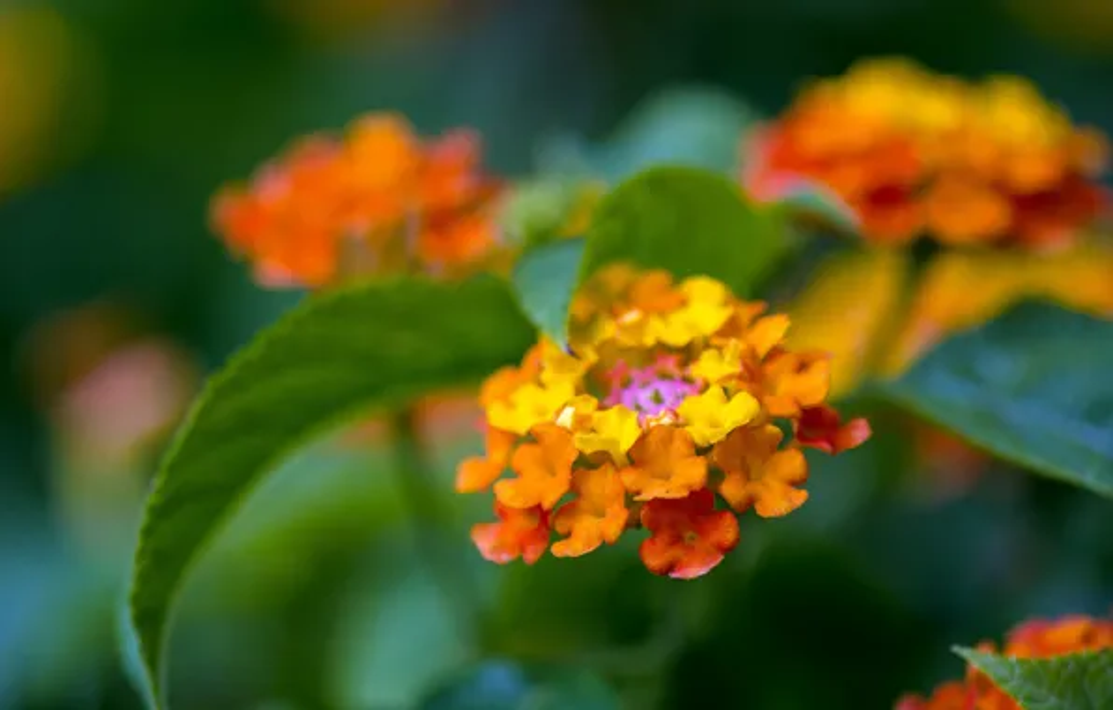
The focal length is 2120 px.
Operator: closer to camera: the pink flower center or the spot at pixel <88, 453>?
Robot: the pink flower center
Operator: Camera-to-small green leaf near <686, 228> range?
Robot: 19.9 cm
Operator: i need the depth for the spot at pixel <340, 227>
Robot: 20.6 cm
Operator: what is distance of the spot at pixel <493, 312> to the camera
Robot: 20.2 cm
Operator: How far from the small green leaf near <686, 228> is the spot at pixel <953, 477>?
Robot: 6.9 cm
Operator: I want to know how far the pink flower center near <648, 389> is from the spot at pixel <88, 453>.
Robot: 13.2 cm
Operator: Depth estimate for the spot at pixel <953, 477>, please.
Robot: 25.2 cm
